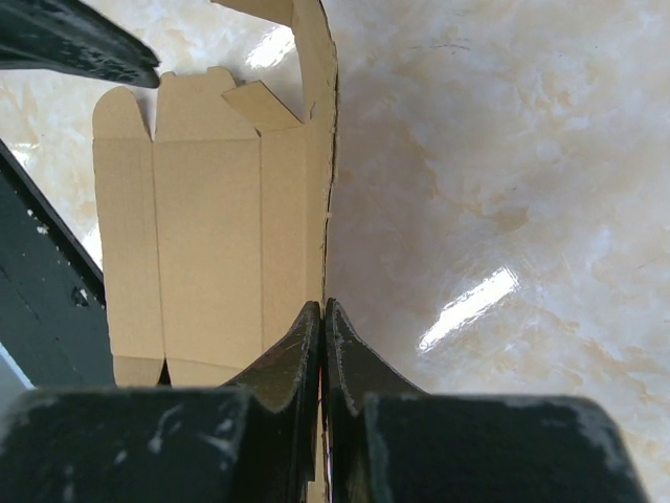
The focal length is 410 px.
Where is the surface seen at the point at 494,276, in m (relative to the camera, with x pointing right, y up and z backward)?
(0.104, -0.014, -0.265)

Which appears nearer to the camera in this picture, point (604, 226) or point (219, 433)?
point (219, 433)

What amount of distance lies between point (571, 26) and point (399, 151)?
11.7 cm

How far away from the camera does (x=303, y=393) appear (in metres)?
0.073

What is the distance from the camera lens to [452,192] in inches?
10.34

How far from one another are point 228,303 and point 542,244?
22.5cm

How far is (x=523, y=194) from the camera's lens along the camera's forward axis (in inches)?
9.93

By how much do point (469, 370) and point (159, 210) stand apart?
258 mm

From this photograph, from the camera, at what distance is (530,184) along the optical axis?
0.250 meters

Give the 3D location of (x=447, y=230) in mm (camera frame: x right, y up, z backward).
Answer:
(73, 16, -267)

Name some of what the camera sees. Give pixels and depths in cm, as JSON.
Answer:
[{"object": "paper box", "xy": [209, 220], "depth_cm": 30.9}]

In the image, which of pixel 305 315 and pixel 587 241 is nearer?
pixel 305 315

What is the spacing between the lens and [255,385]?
7.8cm

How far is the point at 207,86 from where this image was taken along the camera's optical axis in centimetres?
29.1

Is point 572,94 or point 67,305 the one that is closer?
point 572,94

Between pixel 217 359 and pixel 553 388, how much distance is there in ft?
0.809

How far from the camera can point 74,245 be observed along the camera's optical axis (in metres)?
0.348

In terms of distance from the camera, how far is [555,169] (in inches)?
9.67
